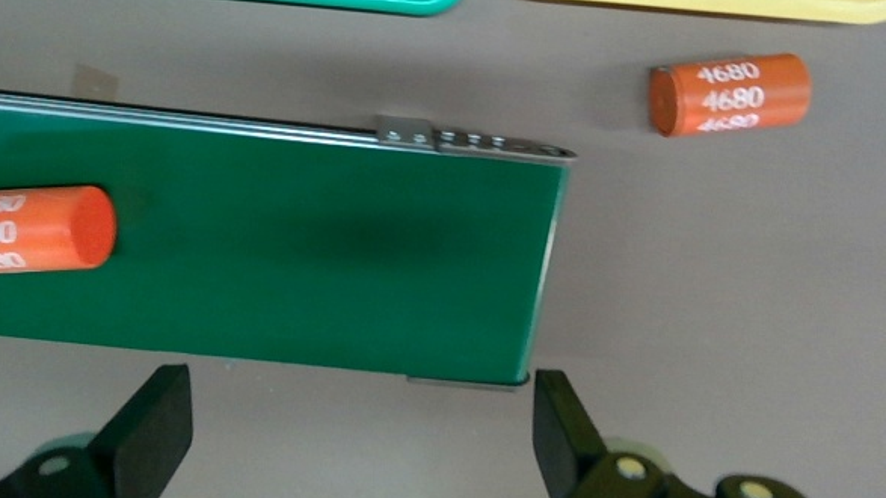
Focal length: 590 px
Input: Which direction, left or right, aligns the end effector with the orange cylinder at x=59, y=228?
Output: Left
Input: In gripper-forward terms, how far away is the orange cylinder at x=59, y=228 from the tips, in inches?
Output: 6.0 in
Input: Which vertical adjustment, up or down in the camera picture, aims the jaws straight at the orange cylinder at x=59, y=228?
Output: Up
